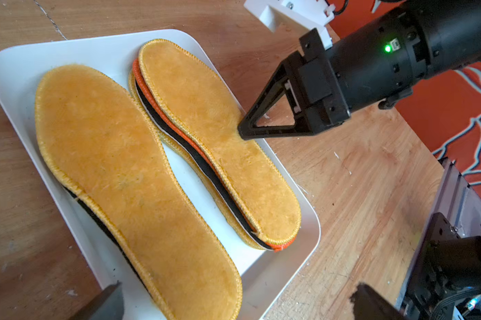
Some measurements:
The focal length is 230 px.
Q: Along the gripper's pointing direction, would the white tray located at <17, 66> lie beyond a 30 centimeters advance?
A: nope
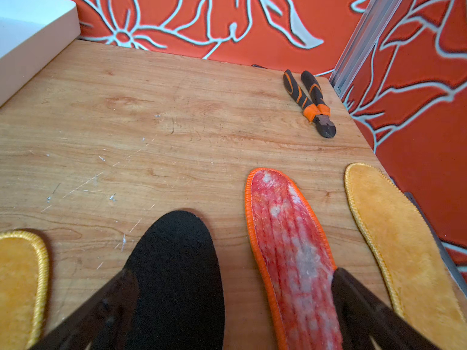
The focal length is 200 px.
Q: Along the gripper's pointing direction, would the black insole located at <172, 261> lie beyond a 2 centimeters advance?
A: yep
